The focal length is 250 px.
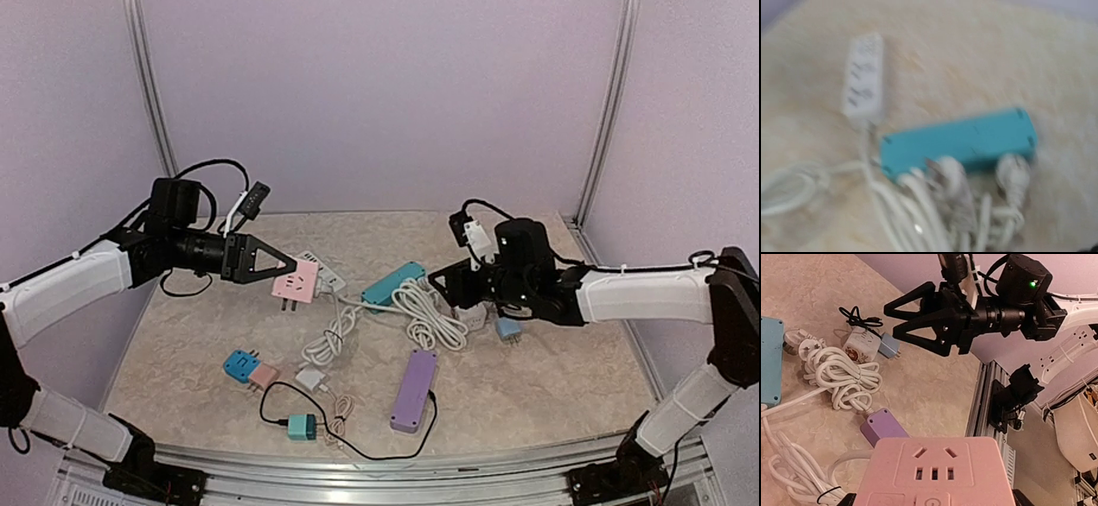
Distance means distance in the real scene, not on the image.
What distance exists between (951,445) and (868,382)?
31.5 cm

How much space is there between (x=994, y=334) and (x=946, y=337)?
552 millimetres

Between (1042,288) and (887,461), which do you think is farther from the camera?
(1042,288)

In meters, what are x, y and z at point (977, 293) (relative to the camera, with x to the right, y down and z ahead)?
(0.060, -0.109, 0.298)

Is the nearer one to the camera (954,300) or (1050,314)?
(954,300)

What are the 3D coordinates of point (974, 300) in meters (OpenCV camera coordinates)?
(0.057, -0.101, 0.301)

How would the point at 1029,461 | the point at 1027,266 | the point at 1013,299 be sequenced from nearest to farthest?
the point at 1027,266 < the point at 1013,299 < the point at 1029,461

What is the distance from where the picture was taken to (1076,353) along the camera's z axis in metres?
0.532

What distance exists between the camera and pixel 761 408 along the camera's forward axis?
0.896ft

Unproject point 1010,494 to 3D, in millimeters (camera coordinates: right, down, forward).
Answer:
(30, 42, 81)

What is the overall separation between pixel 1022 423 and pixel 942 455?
704 millimetres

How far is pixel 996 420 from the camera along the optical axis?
63.8 centimetres

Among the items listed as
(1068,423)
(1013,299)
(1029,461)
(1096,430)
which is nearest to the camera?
(1013,299)

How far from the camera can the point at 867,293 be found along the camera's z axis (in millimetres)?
622

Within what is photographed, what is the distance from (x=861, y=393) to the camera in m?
0.386

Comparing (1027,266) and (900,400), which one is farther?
(900,400)

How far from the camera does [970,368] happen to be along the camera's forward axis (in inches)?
29.04

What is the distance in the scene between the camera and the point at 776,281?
0.434 m

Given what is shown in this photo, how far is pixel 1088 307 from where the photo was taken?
381 mm

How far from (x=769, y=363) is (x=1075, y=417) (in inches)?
36.08

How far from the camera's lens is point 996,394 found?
70.7 centimetres

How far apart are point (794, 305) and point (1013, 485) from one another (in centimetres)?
63.0

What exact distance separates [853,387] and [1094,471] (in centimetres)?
156.7
